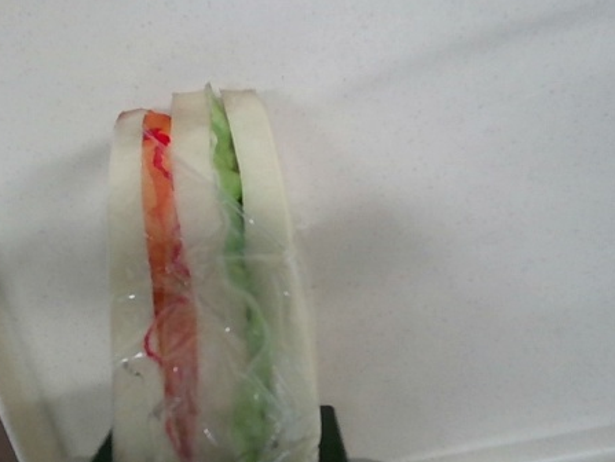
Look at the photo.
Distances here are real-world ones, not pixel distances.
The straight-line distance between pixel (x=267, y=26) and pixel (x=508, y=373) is 5.7 in.
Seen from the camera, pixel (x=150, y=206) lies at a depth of 5.1 in.
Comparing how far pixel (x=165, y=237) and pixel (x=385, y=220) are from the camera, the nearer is pixel (x=165, y=237).
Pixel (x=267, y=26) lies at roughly 6.6 in from the camera.
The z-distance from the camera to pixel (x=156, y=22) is 6.6 in.
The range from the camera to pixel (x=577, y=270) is 7.3 in.
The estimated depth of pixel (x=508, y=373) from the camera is 7.6 in.
